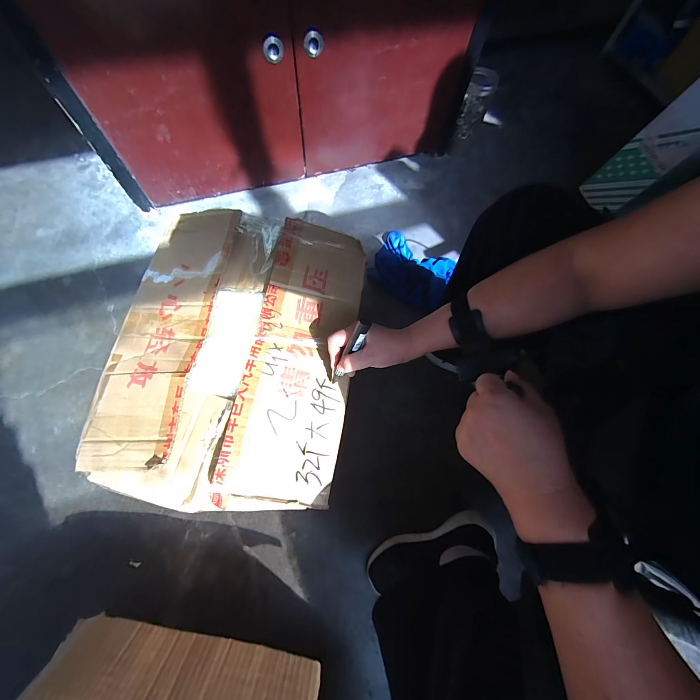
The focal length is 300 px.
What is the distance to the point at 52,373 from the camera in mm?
682

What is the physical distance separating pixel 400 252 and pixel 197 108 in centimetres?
56.2

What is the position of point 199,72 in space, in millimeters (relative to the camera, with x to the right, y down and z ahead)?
(-302, -557, 606)

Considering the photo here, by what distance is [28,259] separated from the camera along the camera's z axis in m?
0.781

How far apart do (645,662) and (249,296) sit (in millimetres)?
516

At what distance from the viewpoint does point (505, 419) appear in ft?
0.800

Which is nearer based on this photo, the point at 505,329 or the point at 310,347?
the point at 505,329

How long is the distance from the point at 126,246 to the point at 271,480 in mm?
794

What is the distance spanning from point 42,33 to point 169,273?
1.543 feet

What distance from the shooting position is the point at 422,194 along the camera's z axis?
0.922 m

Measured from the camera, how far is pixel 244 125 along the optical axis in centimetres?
72.8

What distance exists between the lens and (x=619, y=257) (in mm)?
258

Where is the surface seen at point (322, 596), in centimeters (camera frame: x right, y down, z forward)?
(-5.1, 45.5, 55.7)

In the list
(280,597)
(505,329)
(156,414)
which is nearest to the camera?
(505,329)

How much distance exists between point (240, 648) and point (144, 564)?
0.283 m

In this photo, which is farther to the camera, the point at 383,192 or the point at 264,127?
the point at 383,192

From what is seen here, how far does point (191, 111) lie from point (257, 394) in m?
0.675

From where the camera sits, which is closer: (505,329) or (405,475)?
(505,329)

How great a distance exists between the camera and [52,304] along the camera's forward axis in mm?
739

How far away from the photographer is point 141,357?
43.9cm

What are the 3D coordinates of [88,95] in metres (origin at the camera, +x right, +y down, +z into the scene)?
(-0.510, -0.497, 0.589)

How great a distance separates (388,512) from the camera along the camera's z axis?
604mm

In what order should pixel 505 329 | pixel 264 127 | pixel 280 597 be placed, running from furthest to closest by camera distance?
1. pixel 264 127
2. pixel 280 597
3. pixel 505 329
